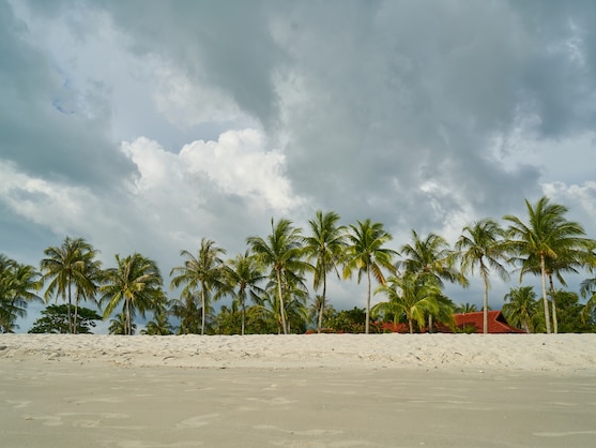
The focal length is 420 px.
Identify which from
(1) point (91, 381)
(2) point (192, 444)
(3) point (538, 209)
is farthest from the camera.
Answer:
(3) point (538, 209)

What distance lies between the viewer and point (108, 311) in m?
34.6

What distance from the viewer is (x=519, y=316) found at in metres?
43.3

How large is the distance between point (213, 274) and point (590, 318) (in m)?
32.6

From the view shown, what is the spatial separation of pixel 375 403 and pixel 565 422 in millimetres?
1607

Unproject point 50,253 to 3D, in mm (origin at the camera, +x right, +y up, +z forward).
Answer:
(-20272, -2438, 34007)

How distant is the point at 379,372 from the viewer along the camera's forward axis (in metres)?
7.46

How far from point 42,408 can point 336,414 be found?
2723 mm

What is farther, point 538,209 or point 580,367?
point 538,209

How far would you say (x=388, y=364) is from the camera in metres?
8.87

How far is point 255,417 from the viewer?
3.54 meters

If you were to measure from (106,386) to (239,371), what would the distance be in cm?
256

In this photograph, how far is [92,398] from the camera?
4.44 meters

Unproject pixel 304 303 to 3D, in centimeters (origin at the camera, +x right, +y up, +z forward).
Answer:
(56, -704, 3685)

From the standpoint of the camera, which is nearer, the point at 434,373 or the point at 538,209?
the point at 434,373

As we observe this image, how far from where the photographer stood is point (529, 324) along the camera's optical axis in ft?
137

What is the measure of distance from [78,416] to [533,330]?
1859 inches

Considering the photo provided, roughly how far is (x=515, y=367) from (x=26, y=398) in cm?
874

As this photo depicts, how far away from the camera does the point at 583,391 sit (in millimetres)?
5210

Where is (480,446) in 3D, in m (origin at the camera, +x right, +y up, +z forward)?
(1.19, -1.45, 2.75)

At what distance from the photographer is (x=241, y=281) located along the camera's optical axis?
33.9 m

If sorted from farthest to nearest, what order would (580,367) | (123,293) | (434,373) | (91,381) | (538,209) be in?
(123,293) → (538,209) → (580,367) → (434,373) → (91,381)

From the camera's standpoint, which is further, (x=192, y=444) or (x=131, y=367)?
(x=131, y=367)
